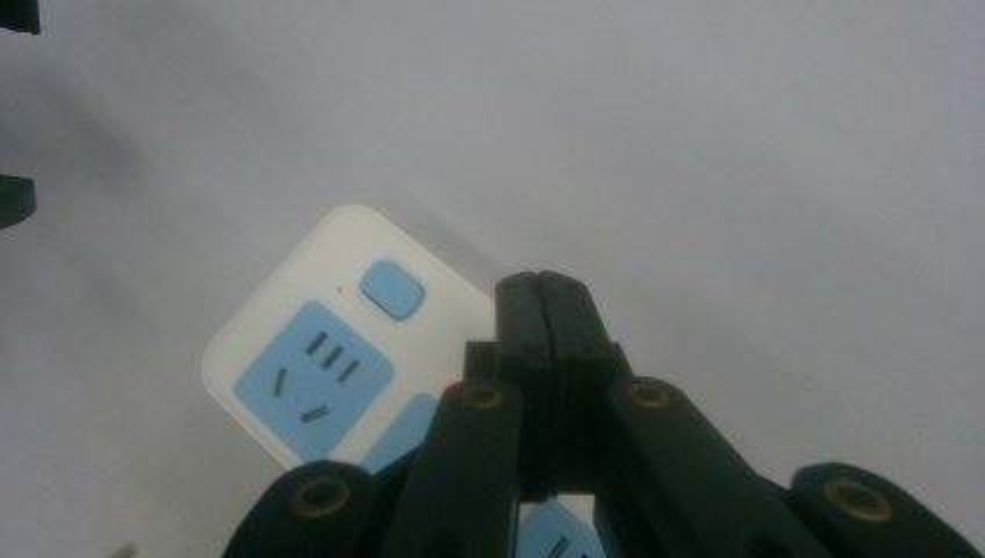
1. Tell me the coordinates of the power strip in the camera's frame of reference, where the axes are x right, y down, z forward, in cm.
(-5.0, 2.3, 14.2)
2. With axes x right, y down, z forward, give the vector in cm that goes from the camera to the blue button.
(-2.9, 0.2, 14.6)
